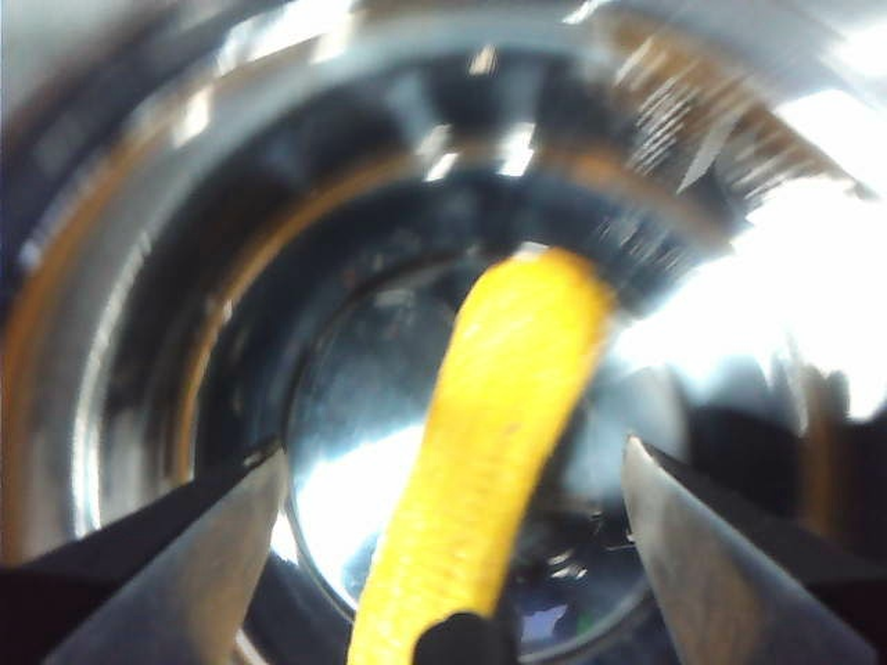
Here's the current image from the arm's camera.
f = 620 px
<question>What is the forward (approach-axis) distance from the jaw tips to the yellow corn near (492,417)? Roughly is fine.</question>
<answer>Looks like 22 mm.</answer>
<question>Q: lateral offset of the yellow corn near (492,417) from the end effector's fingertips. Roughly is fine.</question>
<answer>It's 10 mm right.</answer>
